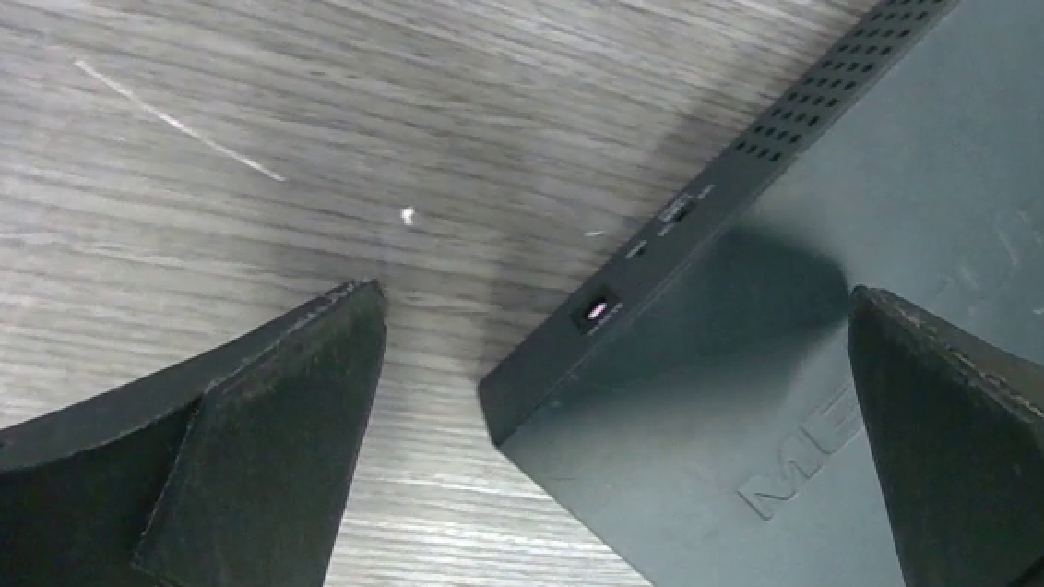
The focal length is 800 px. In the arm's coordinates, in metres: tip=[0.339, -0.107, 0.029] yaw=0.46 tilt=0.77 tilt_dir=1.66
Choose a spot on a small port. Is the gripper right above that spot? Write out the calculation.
Small port: pixel (598, 311)
Where the gripper would land: (613, 301)
Error right in the image ≈ -0.003 m
Error up in the image ≈ -0.001 m
Image right, in the arm's axes = (cos(yaw), sin(yaw)) = (cos(0.46), sin(0.46)) = (0.896, 0.444)
Image up, in the arm's axes = (-sin(yaw), cos(yaw)) = (-0.444, 0.896)
Move = error right · image right + error up · image up = -0.003 · (0.896, 0.444) + (-0.001) · (-0.444, 0.896) = (-0.002, -0.002) m
Target = tip + move = (0.339, -0.107) + (-0.002, -0.002) = (0.337, -0.109) m
Length of the move = √((-0.002)² + (-0.002)²) = 0.003 m
Lined up (within 0.02 m)? 0.003 < 0.02, so yes
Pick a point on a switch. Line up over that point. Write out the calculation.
Switch: pixel (932, 202)
Where the gripper would land: (613, 301)
Error right in the image ≈ 0.062 m
Error up in the image ≈ 0.019 m
Image right, in the arm's axes = (cos(yaw), sin(yaw)) = (cos(0.46), sin(0.46)) = (0.896, 0.444)
Image up, in the arm's axes = (-sin(yaw), cos(yaw)) = (-0.444, 0.896)
Move = error right · image right + error up · image up = 0.062 · (0.896, 0.444) + 0.019 · (-0.444, 0.896) = (0.047, 0.045) m
Target = tip + move = (0.339, -0.107) + (0.047, 0.045) = (0.386, -0.062) m
Length of the move = √(0.047² + 0.045²) = 0.065 m
Lined up before the move (within 0.02 m)? 0.065 ≥ 0.02, so no
